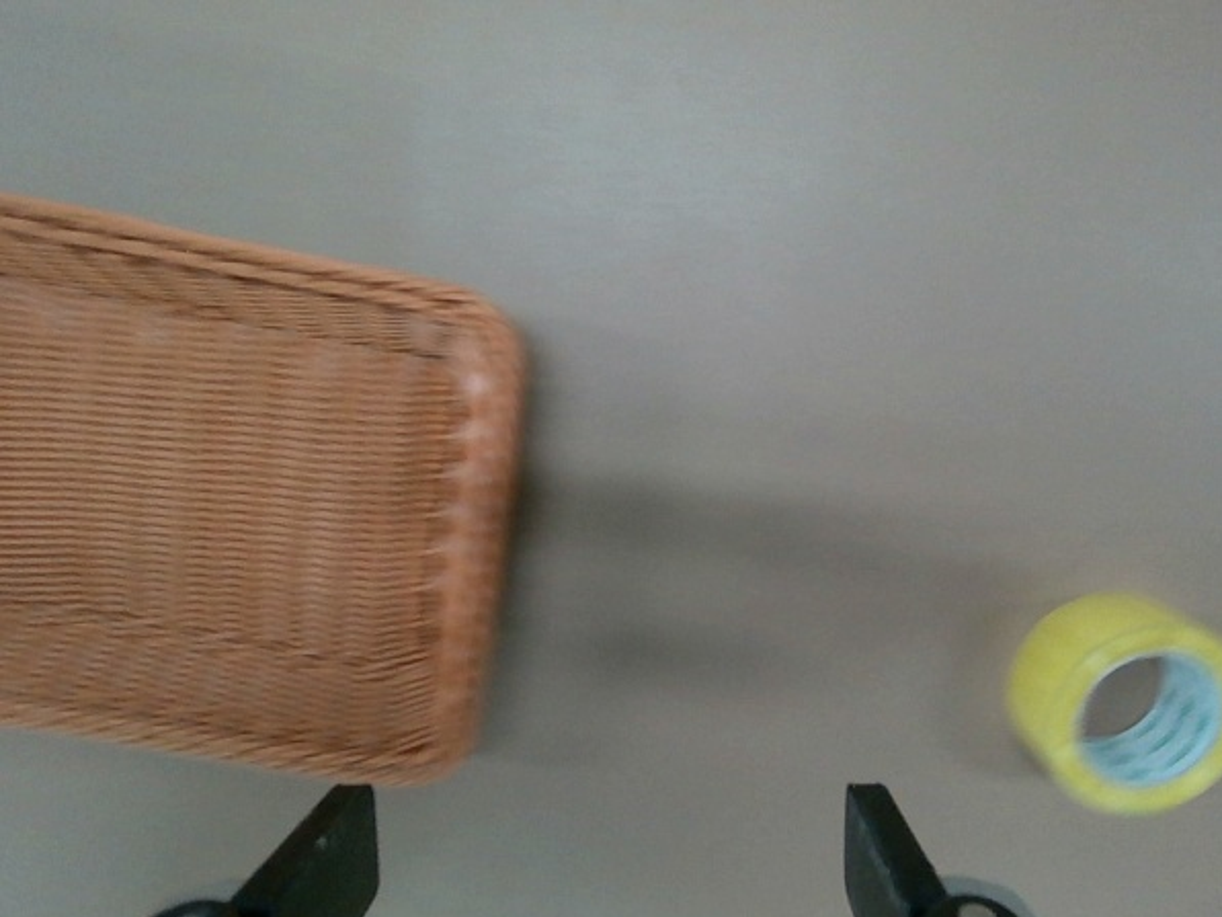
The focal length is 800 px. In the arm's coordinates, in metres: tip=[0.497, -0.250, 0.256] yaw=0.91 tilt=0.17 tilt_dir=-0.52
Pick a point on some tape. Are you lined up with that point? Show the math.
Tape: at (1151, 768)
Where the gripper would land: (630, 491)
Gap right in the image: about 0.276 m
Gap up in the image: about -0.149 m
Image right, in the arm's axes = (cos(yaw), sin(yaw)) = (cos(0.91), sin(0.91)) = (0.614, 0.790)
Image up, in the arm's axes = (-sin(yaw), cos(yaw)) = (-0.790, 0.614)
Move = gap right * image right + gap up * image up = 0.276 * (0.614, 0.790) + (-0.149) * (-0.790, 0.614) = (0.287, 0.127) m
Target = tip + move = (0.497, -0.250) + (0.287, 0.127) = (0.784, -0.123) m
Length of the move = sqrt(0.287^2 + 0.127^2) = 0.314 m
Lined up (within 0.02 m)? 0.314 >= 0.02, so no
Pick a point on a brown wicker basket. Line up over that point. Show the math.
Brown wicker basket: at (257, 442)
Where the gripper would land: (630, 491)
Gap right in the image: about -0.193 m
Gap up in the image: about 0.032 m
Image right, in the arm's axes = (cos(yaw), sin(yaw)) = (cos(0.91), sin(0.91)) = (0.614, 0.790)
Image up, in the arm's axes = (-sin(yaw), cos(yaw)) = (-0.790, 0.614)
Move = gap right * image right + gap up * image up = -0.193 * (0.614, 0.790) + 0.032 * (-0.790, 0.614) = (-0.144, -0.133) m
Target = tip + move = (0.497, -0.250) + (-0.144, -0.133) = (0.353, -0.383) m
Length of the move = sqrt((-0.144)^2 + (-0.133)^2) = 0.196 m
Lined up to begin with (within 0.02 m)? 0.196 >= 0.02, so no
